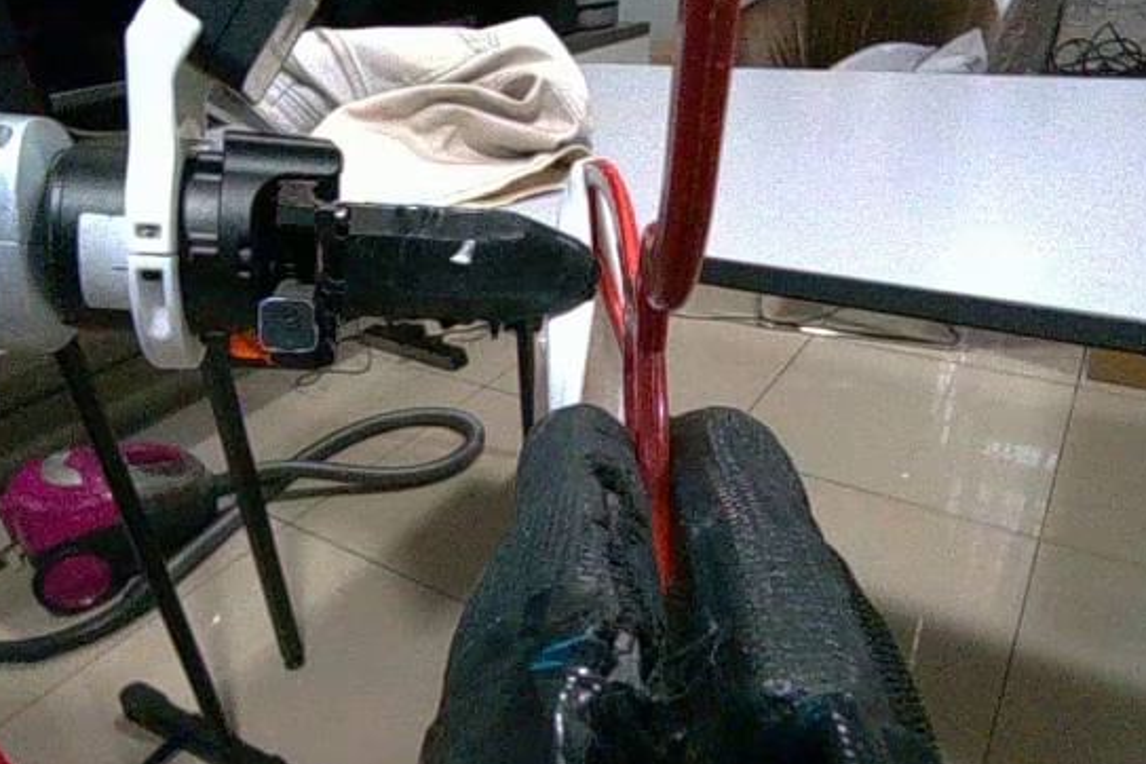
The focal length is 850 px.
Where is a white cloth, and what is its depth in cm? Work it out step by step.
Pixel: (446, 117)
Endpoints: (276, 124), (588, 106)
Apparent size = √((588 − 276)² + (124 − 106)²) = 313 px
Real size ≈ 27.9 cm
Distance from the camera = focal length × real size ÷ apparent size = 850 × 27.9 ÷ 313 = 75.8 cm
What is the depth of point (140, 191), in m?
0.205
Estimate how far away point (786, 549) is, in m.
0.069
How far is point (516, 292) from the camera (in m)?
0.223
